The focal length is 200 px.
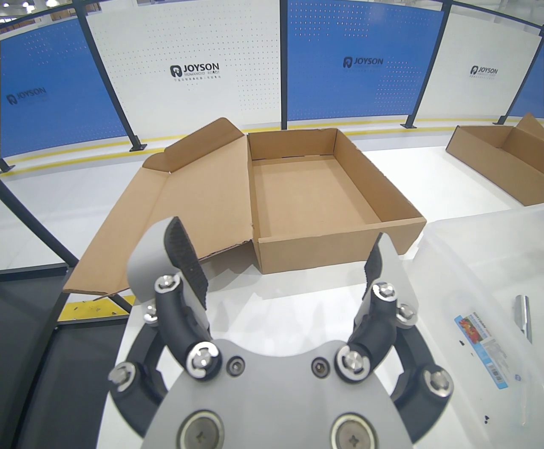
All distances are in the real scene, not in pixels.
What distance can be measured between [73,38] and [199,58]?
30.98 inches

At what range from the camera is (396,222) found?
0.237 m

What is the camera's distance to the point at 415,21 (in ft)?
4.619

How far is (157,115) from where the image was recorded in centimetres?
153.2

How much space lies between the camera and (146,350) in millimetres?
78

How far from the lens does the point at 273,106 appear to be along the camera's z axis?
1.684 meters

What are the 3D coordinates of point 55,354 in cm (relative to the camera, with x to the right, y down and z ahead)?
(-70.8, 44.4, 62.0)

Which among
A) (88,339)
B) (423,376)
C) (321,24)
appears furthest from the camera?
(321,24)

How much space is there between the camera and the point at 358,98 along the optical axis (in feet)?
5.956

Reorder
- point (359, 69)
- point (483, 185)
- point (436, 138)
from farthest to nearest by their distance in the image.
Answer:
point (436, 138)
point (359, 69)
point (483, 185)

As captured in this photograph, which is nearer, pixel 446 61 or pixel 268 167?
pixel 268 167

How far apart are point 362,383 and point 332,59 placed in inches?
80.75

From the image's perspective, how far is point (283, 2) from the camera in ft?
4.061

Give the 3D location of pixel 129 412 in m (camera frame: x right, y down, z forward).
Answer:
(-0.043, 0.060, 0.059)

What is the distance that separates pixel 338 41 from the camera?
4.748ft

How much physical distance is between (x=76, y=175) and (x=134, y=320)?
188.8 centimetres

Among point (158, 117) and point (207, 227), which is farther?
point (158, 117)

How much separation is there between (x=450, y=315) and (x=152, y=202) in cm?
47.1

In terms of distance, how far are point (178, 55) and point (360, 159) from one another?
1.592 m

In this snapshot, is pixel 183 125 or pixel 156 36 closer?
pixel 156 36

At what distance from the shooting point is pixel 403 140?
207.7 cm

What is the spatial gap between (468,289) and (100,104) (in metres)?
2.034

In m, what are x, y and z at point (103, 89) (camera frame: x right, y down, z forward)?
(-1.126, -0.932, 1.329)
